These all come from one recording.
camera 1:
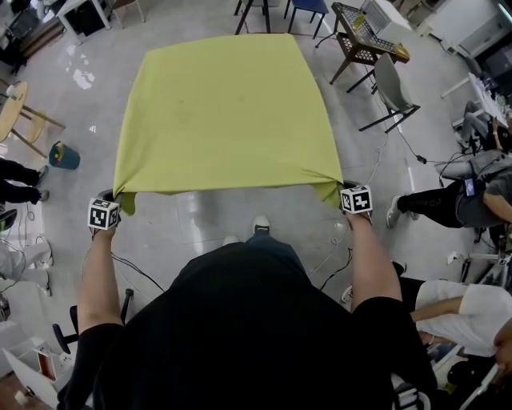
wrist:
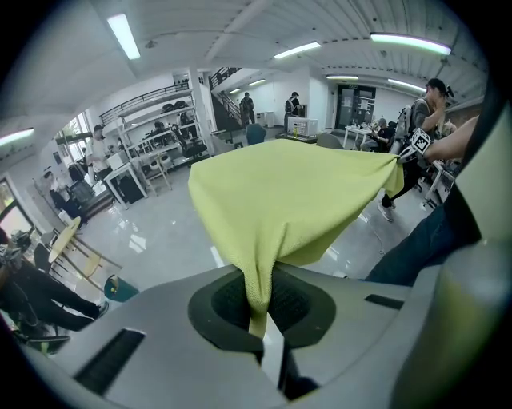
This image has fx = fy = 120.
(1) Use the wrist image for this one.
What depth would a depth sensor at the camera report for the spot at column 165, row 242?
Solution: 1.64 meters
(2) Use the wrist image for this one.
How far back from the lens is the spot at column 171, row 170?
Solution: 3.96 meters
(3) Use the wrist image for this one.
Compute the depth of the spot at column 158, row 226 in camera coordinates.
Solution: 1.91 meters
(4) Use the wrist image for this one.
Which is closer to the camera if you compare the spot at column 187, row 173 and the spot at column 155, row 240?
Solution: the spot at column 155, row 240
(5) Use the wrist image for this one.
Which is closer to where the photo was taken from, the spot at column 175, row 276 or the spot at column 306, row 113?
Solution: the spot at column 175, row 276
